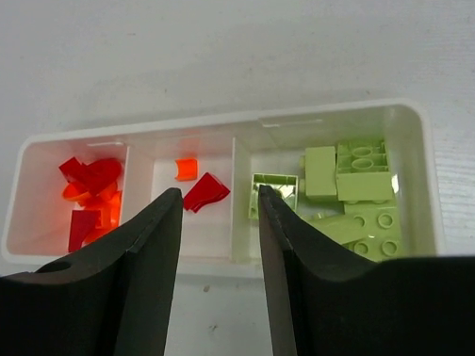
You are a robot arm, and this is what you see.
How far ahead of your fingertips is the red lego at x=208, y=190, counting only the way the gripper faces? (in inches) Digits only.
2.8
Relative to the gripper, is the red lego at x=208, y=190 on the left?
yes
